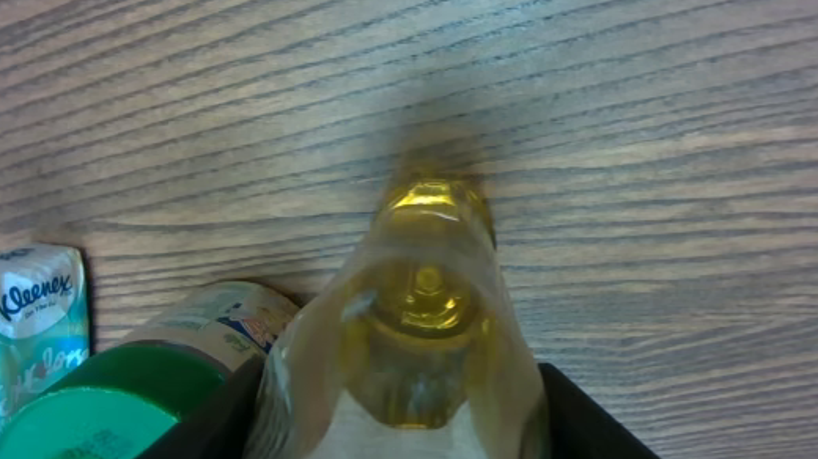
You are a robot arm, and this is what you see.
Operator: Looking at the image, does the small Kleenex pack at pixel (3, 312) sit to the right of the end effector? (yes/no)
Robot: no
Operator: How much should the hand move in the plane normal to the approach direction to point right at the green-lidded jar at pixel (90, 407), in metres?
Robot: left by 0.078 m, down by 0.024 m
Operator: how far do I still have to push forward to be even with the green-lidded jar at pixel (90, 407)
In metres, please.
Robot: roughly 0.017 m
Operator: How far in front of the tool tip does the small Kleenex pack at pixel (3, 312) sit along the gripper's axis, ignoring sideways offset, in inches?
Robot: roughly 2.5 in
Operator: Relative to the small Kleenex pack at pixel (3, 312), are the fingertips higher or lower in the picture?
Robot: lower
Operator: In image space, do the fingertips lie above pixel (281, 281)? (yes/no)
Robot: no
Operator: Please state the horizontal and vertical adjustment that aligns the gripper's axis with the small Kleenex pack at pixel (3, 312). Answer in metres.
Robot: left by 0.137 m, down by 0.033 m
